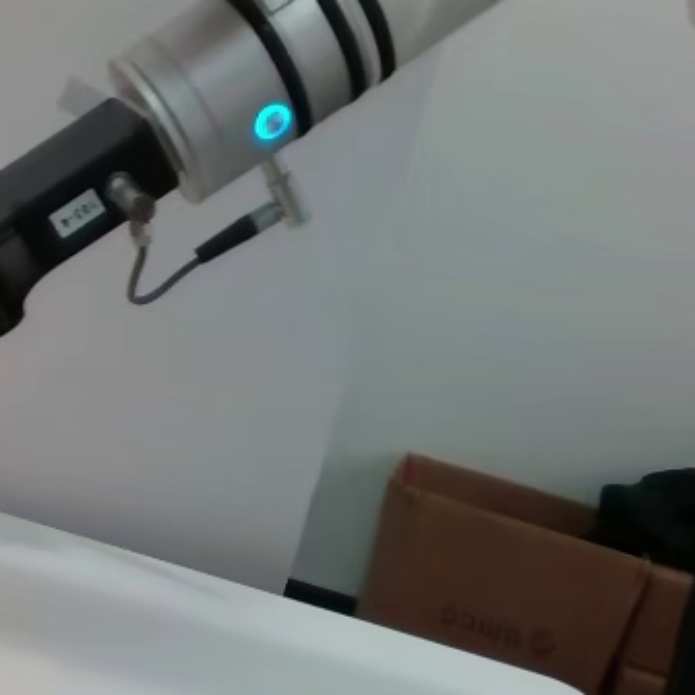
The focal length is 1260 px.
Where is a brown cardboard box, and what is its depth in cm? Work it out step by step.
Position in the image: (485, 567)
Endpoints: (380, 530), (633, 615)
Size in pixels = √((633 − 380)² + (615 − 530)²) = 267 px
Physical size ≈ 56.2 cm
Distance from the camera = focal length × physical size ÷ size in pixels = 1260 × 56.2 ÷ 267 = 265.2 cm
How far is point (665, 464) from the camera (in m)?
3.040
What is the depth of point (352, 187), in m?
0.774
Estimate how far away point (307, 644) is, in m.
0.739
